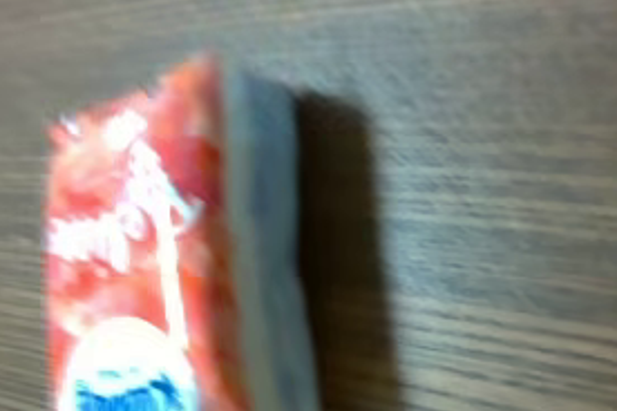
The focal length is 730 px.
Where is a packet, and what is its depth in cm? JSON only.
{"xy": [179, 340], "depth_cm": 12.0}
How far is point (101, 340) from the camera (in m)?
0.128
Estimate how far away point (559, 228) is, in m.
0.121
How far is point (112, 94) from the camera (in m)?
0.185
